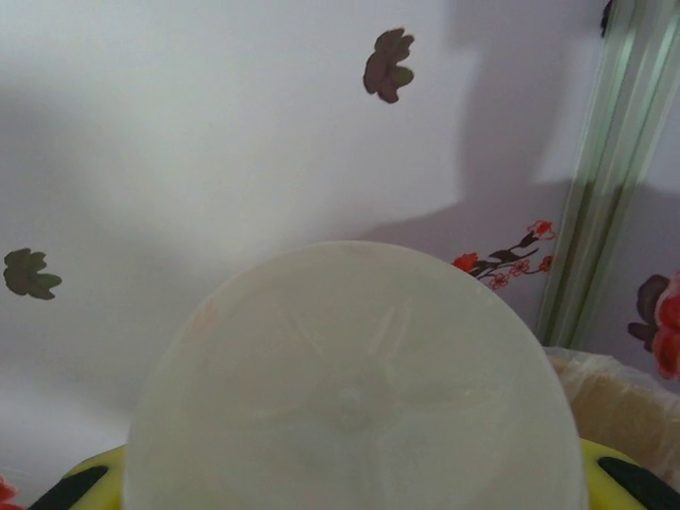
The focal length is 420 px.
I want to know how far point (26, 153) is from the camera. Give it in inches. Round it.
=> 9 in
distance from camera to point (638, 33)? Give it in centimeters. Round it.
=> 26 cm
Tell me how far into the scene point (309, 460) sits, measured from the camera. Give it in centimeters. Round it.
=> 7 cm
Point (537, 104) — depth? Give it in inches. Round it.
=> 11 in
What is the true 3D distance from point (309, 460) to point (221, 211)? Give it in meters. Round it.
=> 0.23 m
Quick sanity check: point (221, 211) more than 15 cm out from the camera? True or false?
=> True
